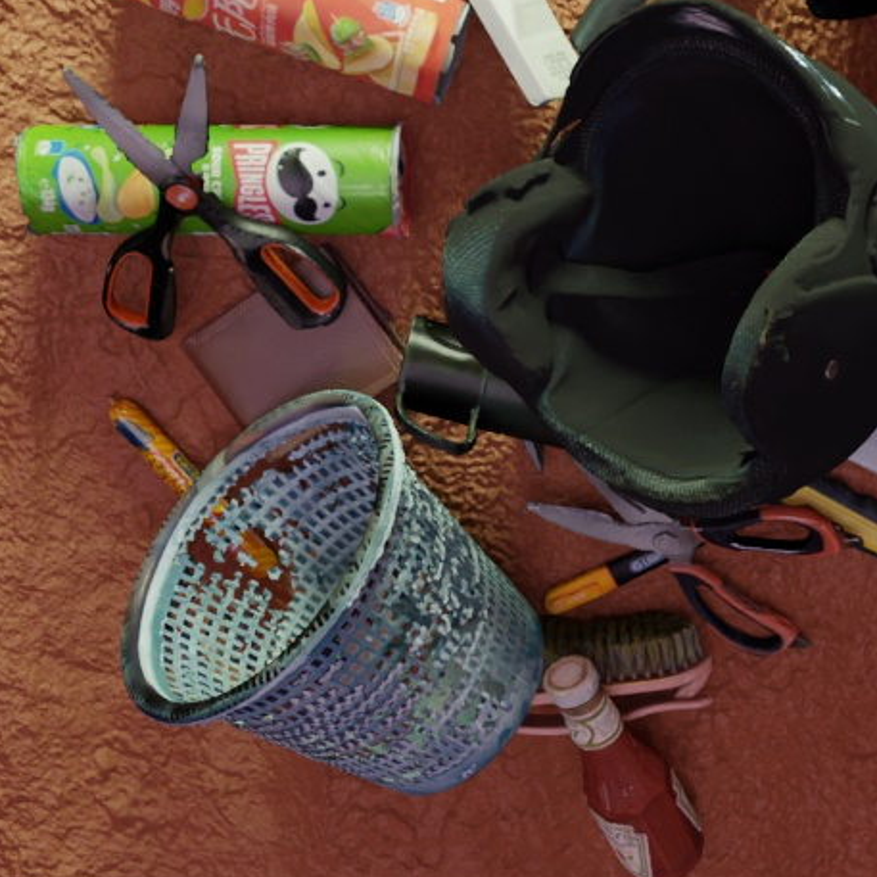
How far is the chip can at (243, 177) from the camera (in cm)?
108.6
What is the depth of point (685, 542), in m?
1.14
